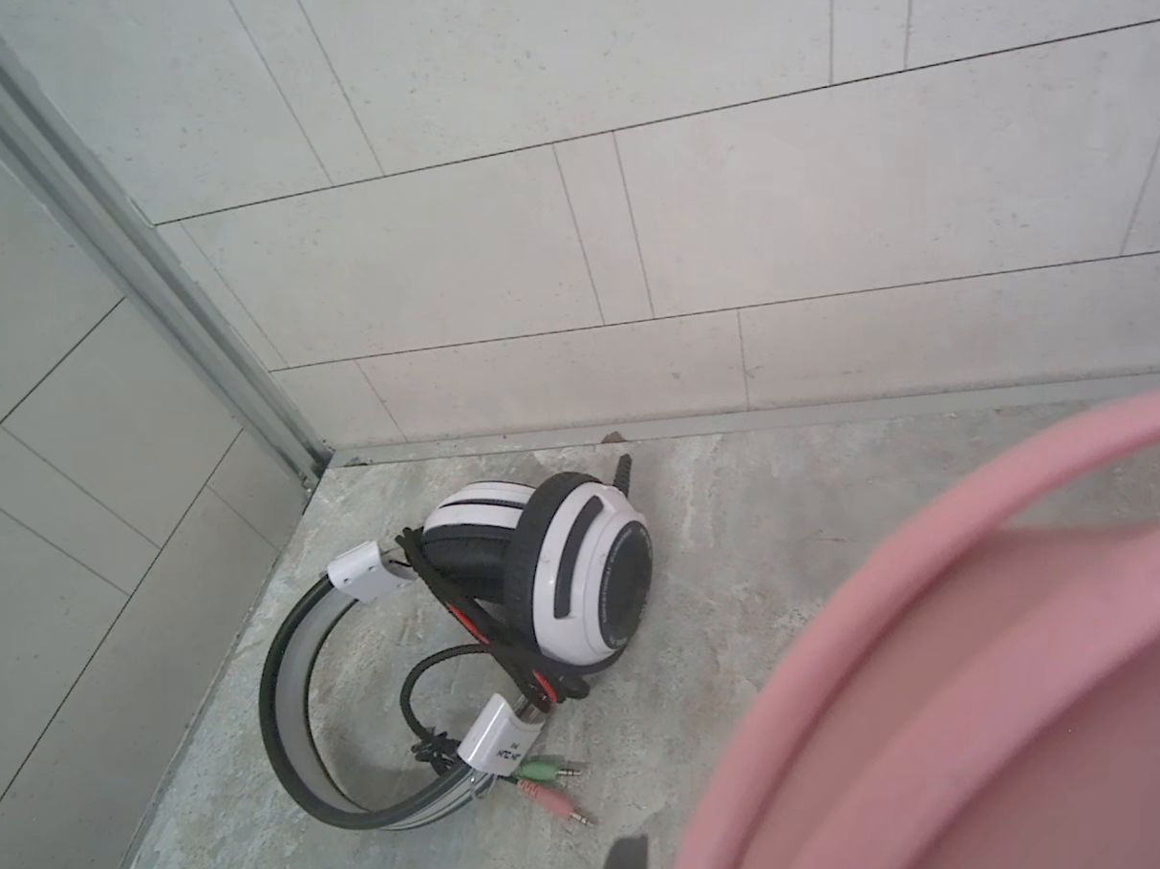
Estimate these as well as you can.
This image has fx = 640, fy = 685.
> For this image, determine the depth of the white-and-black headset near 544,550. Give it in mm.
Looks like 322 mm.
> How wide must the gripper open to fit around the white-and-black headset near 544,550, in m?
roughly 0.133 m
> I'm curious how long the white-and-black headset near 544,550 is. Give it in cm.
That's around 23.3 cm.
